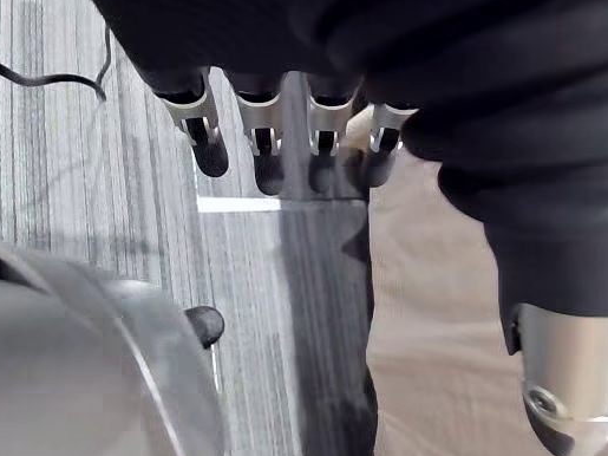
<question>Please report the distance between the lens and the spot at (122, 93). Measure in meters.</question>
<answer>Roughly 0.624 metres.</answer>
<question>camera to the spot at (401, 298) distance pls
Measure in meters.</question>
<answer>Roughly 0.506 metres.</answer>
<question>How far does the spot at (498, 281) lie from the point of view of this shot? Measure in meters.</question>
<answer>Roughly 0.074 metres.</answer>
